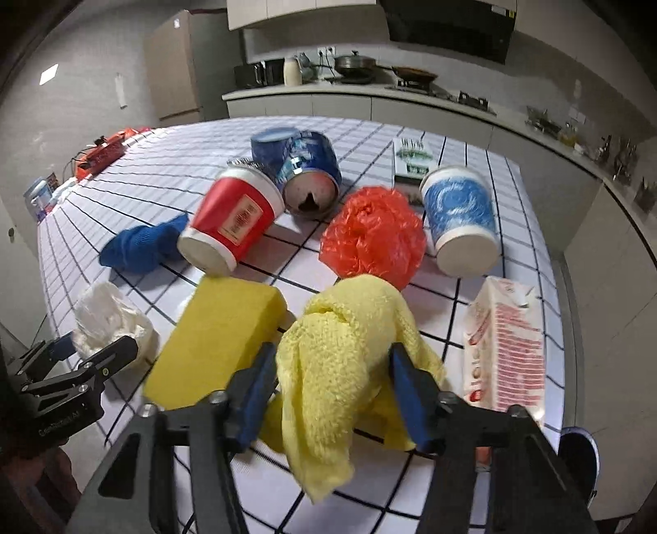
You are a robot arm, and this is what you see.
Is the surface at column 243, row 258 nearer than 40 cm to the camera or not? Yes.
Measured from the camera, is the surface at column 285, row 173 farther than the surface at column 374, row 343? Yes.
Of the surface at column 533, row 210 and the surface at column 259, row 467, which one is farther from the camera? surface at column 533, row 210
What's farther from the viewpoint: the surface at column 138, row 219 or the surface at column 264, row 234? surface at column 138, row 219
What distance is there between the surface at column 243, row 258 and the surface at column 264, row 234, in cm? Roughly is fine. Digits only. 3
